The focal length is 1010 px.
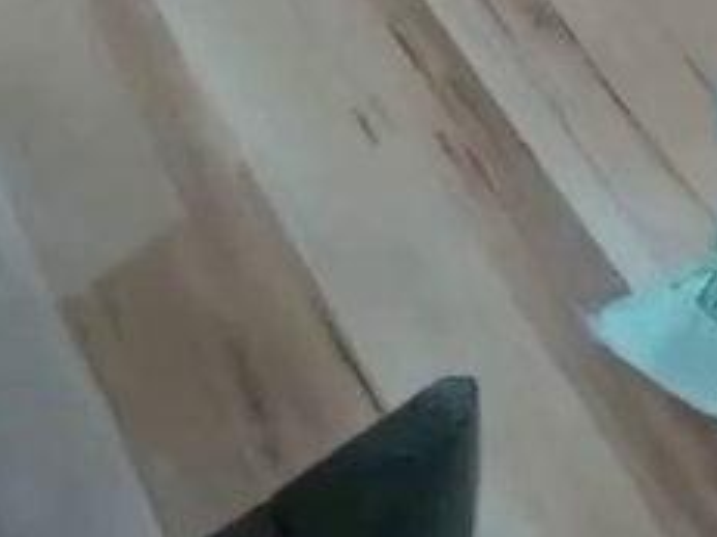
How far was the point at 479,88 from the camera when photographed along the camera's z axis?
0.18 meters

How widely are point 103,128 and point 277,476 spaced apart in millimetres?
81

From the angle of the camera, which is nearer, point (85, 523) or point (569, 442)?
point (569, 442)

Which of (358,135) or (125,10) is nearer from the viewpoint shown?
(358,135)

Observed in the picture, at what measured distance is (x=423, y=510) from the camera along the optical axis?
84mm

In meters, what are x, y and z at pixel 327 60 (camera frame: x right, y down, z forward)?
(-0.005, -0.040, 0.198)

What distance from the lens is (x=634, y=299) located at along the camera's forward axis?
15.8cm

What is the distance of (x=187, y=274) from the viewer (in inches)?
7.70

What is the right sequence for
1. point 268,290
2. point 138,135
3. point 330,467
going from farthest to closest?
point 138,135 → point 268,290 → point 330,467

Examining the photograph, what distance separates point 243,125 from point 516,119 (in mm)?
54

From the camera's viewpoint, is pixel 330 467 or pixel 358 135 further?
pixel 358 135

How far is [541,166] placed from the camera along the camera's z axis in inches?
6.82

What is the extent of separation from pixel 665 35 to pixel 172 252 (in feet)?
0.32

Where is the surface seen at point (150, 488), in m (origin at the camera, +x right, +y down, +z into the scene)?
(-0.034, 0.038, 0.186)

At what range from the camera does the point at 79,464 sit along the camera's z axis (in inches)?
7.61

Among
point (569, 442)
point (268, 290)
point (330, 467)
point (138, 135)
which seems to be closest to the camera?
point (330, 467)

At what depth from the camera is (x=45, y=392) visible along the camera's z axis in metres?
0.20

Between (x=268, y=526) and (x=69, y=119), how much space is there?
156 mm

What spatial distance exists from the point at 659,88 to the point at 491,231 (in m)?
0.04

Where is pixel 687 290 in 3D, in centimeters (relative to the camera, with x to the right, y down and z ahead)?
(5.2, 0.3, 15.4)

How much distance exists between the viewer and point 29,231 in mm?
213

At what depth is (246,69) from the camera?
20.4 centimetres

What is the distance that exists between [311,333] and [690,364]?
0.07 metres
